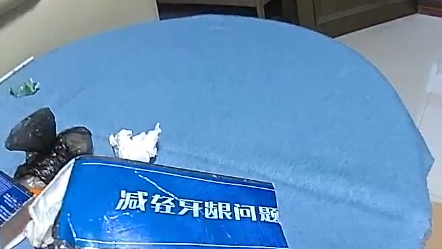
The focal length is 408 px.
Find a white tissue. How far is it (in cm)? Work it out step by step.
Pixel: (136, 142)
Endpoints: (113, 150), (159, 142)
Apparent span = sqrt((159 - 113)^2 + (150 - 142)^2) = 47 px
Physical span: about 5.6 cm
Distance from the camera = focal length * physical span / apparent span = 408 * 5.6 / 47 = 48.6 cm
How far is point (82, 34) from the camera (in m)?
1.031
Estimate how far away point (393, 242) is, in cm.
31.1
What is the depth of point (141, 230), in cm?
10.7
